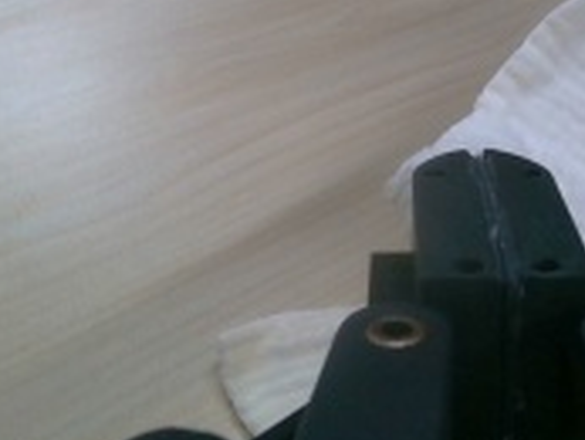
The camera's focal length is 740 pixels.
Measured from the camera, pixel column 488, row 319 is 7.5 cm away.
Comparing how far pixel column 549, row 299 and pixel column 42, row 42 are from the camera, the farther is pixel column 42, row 42.
The photo places pixel column 522, row 421 at a depth of 7.5 cm.
